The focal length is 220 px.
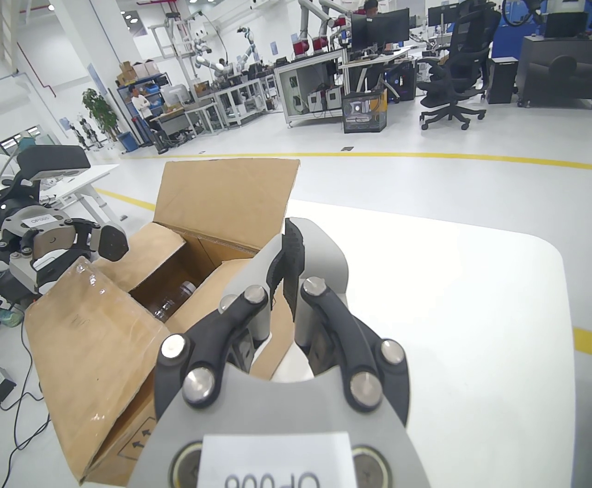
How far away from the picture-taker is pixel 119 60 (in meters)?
3.912

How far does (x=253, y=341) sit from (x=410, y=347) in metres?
0.287

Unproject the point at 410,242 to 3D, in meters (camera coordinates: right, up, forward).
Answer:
(0.234, -0.018, 0.412)

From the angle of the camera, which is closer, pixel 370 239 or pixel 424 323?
pixel 424 323

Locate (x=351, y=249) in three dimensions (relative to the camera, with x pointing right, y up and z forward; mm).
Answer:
(128, -32, 442)

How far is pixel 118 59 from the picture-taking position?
12.776ft

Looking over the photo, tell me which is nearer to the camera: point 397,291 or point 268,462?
point 268,462

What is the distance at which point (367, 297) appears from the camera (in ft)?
1.155

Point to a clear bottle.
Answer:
(172, 300)

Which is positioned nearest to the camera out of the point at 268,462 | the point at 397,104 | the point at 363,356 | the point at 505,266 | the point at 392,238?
the point at 268,462

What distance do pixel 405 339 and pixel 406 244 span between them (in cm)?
18.6

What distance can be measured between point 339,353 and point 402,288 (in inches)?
13.07

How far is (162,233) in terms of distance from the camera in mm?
391

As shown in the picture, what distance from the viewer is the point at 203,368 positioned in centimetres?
5.8

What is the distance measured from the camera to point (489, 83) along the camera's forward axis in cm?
205.3

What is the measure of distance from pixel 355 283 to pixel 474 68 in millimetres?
2549

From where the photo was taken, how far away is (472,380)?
233 millimetres

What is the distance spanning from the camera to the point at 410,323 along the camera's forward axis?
0.996 feet
